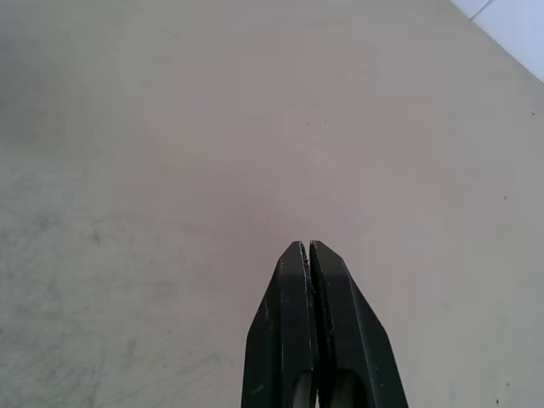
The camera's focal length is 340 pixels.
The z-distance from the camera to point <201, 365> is 156 millimetres.
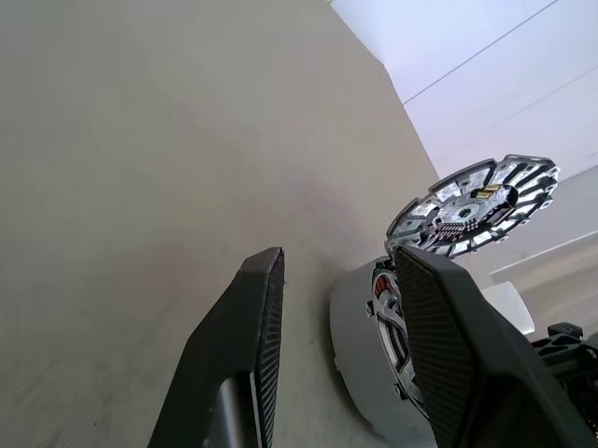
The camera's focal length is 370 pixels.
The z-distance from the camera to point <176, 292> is 115 millimetres.
